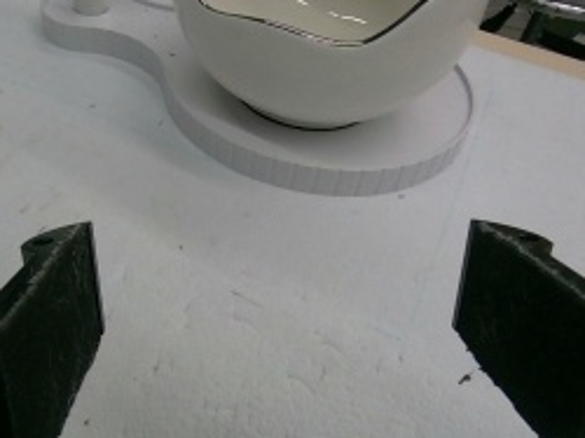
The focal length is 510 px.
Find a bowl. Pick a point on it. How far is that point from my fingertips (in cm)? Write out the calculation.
Where the fingertips would meet: at (278, 310), depth ~ 11.2 cm
Bowl: at (324, 62), depth ~ 18.7 cm
Ahead = object depth - fingertip depth = 18.7 - 11.2 = 7.5 cm
Right of the fingertips ~ 2.3 cm
Down from the fingertips ~ -8.7 cm
Total distance = sqrt(ahead**2 + right**2 + down**2) = sqrt(7.5**2 + 2.3**2 + (-8.7)**2) = 11.7 cm
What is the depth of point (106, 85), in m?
0.275
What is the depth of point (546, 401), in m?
0.082
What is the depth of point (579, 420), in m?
0.075
